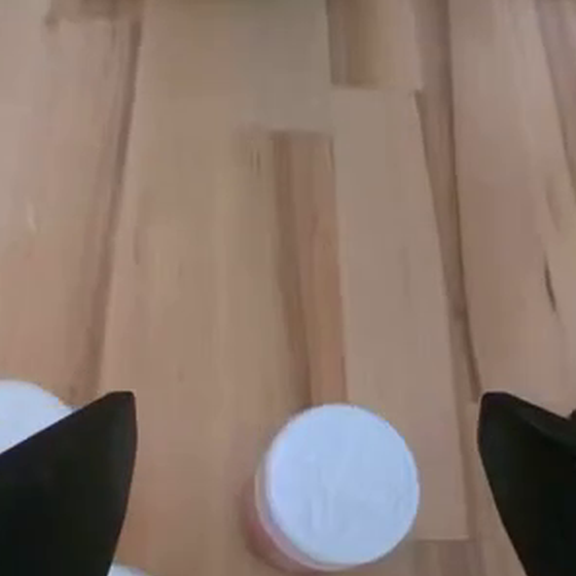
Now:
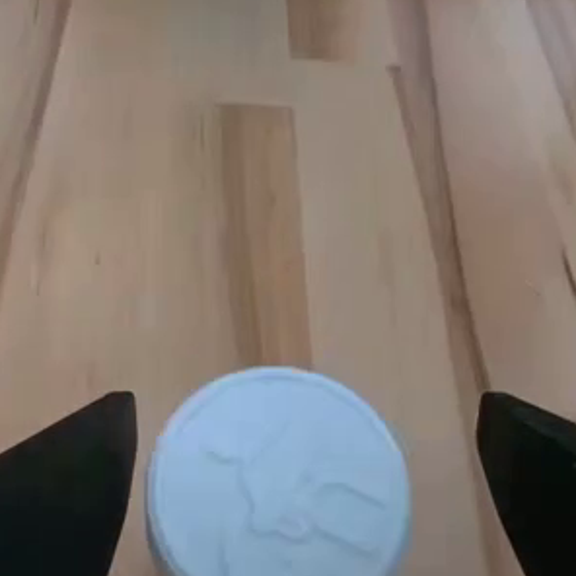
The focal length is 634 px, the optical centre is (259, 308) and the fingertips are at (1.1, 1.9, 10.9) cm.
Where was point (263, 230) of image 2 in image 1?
[309, 250]
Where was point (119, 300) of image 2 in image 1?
[199, 310]
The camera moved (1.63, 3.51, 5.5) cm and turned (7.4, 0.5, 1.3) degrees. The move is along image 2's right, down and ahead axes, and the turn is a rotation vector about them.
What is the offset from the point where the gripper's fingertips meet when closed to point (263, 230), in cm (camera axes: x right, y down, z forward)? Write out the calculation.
Match in image 1: (309, 250)
Lens distortion: small
Corrected for the turn = (309, 250) rotated by (-7.4, -0.5, -1.3) degrees = (303, 331)
Shift in y = 331 - 230 = 101 px
Pixels from centre = 331 - 308 = 23 px
Depth = (focal length × move down - pixels from centre × move ahead) / shift = (634 × 3.51 - 23 × 5.5) / 101 = (2225.34 - 126.5) / 101 = 2098.84 / 101 = 20.8 cm
Right of the camera = (x - centre x) × depth / focal length = (263 - 259) × 20.8 / 634 = 0.1 cm
Down from the camera = (y - centre y) × depth / focal length = (230 - 308) × 20.8 / 634 = -2.6 cm
Offset = (right, down, depth) - fingertips = (0.1, -2.6, 20.8) - (1.1, 1.9, 10.9) = (-1.0, -4.5, 9.9) cm
Between the fingers? no
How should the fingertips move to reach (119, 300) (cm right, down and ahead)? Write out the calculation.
Match in image 1: (199, 310)
Lens distortion: small
Corrected for the turn = (199, 310) rotated by (-7.4, -0.5, -1.3) degrees = (194, 394)
Shift in y = 394 - 300 = 94 px
Pixels from centre = 394 - 308 = 86 px
Depth = (focal length × move down - pixels from centre × move ahead) / shift = (634 × 3.51 - 86 × 5.5) / 94 = (2225.34 - 473) / 94 = 1752.34 / 94 = 18.6 cm
Right of the camera = (x - centre x) × depth / focal length = (119 - 259) × 18.6 / 634 = -4.1 cm
Down from the camera = (y - centre y) × depth / focal length = (300 - 308) × 18.6 / 634 = -0.2 cm
Offset = (right, down, depth) - fingertips = (-4.1, -0.2, 18.6) - (1.1, 1.9, 10.9) = (-5.2, -2.1, 7.7) cm
Between the fingers? no
